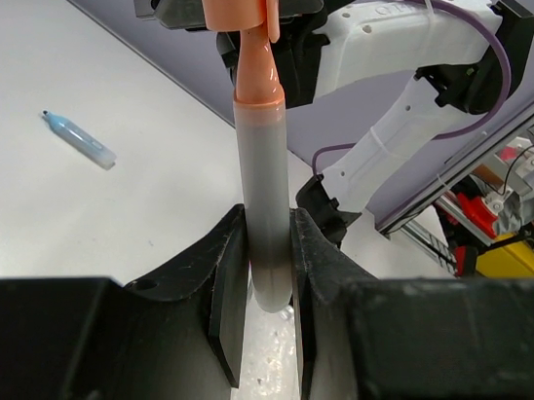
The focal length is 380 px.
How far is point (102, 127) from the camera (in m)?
0.537
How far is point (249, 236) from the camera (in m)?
0.108
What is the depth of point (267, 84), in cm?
10.1
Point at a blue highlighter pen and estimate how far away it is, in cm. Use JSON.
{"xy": [60, 125], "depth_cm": 47.5}
